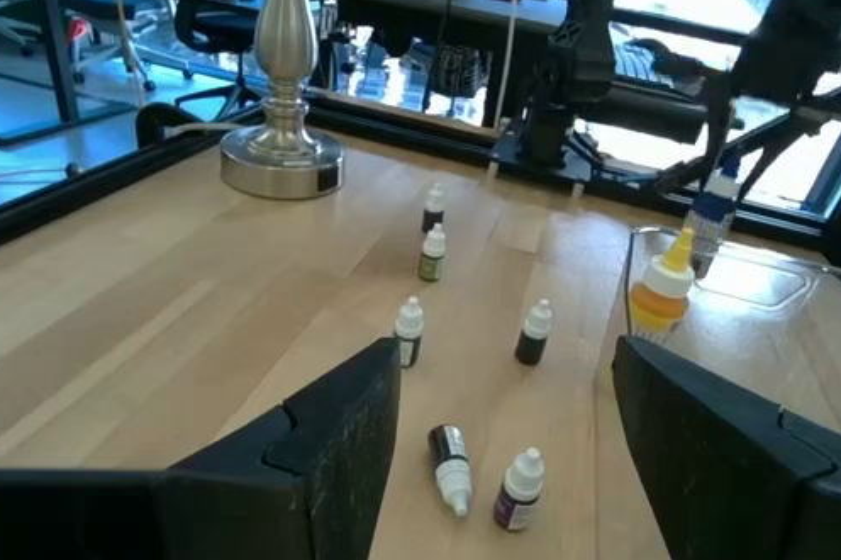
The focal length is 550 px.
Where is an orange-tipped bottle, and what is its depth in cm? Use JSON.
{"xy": [658, 294], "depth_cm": 32.4}
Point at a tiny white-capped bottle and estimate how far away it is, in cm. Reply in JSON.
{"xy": [409, 319], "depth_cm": 34.8}
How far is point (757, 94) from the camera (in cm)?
41.9
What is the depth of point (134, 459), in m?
0.271
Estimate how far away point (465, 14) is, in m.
0.979
